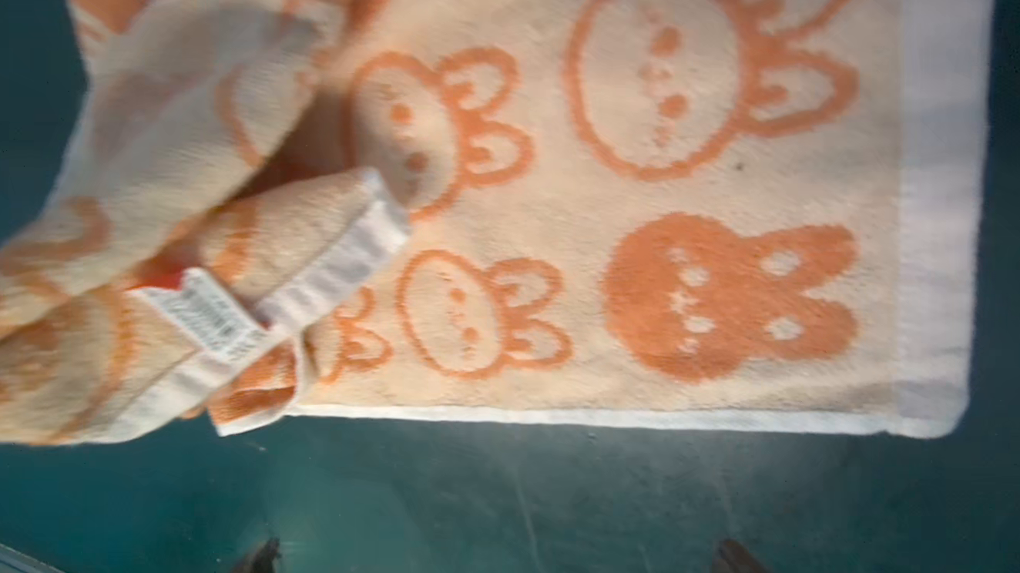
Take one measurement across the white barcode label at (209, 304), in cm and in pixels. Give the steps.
Physical span ≈ 1.6 cm
Edges: (186, 335), (223, 287)
Span in pixels = √((223 - 186)² + (335 - 287)²) = 61 px
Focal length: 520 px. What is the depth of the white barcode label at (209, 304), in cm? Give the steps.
Distance = focal length · physical span / span in pixels = 520 · 1.6 / 61 = 13.6 cm
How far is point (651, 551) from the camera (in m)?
0.194
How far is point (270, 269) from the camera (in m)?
0.148
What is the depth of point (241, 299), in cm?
14.8
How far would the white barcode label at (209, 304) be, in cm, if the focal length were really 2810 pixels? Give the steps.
Distance = focal length · physical span / span in pixels = 2810 · 1.6 / 61 = 73.7 cm
